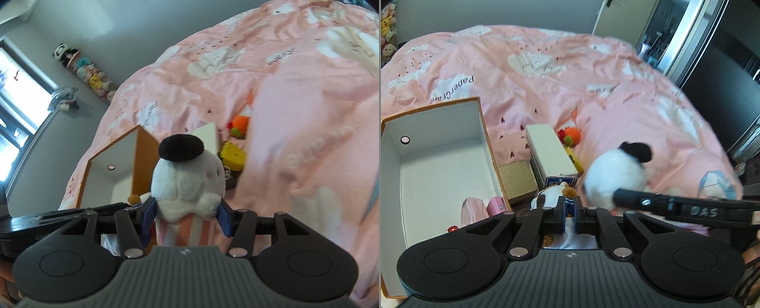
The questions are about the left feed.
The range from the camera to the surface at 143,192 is 31 cm.
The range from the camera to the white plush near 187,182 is 12 cm.
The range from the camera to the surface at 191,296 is 4 cm.
